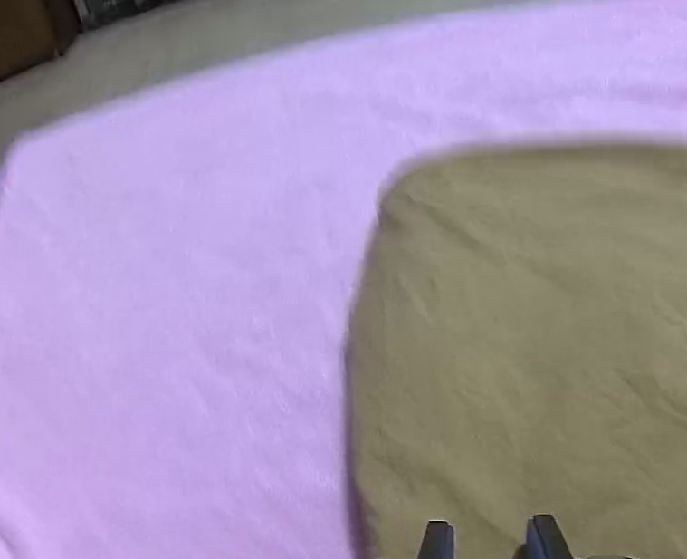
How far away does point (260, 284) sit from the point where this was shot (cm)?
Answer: 28.9cm
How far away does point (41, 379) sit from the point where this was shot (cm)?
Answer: 27.9cm
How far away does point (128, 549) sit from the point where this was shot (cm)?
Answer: 20.5cm
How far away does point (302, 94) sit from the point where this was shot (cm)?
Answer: 42.1cm
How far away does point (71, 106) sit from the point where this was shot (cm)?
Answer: 159.4cm
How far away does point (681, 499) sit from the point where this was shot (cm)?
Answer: 14.6cm
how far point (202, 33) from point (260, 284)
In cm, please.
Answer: 164.3cm
